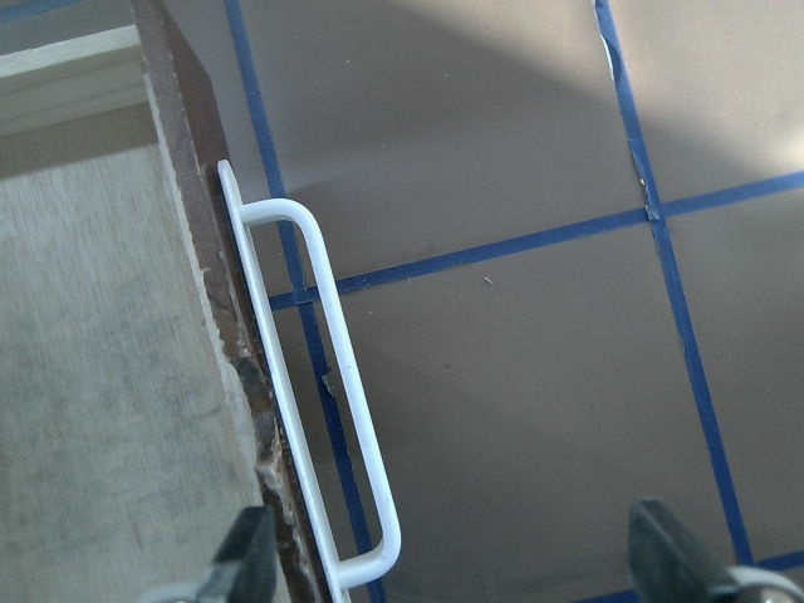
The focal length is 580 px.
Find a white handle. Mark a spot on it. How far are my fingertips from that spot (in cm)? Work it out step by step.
Where the fingertips would meet: pixel (448, 513), depth ≈ 16.0 cm
White handle: pixel (364, 568), depth ≈ 24.2 cm
Ahead = object depth - fingertip depth = 24.2 - 16.0 = 8.2 cm
Right of the fingertips ≈ -2.8 cm
Down from the fingertips ≈ 5.2 cm
Total distance = √(ahead² + right² + down²) = √(8.2² + (-2.8)² + 5.2²) = 10.1 cm
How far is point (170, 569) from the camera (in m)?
0.270
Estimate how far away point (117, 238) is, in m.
0.273
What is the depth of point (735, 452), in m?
0.374
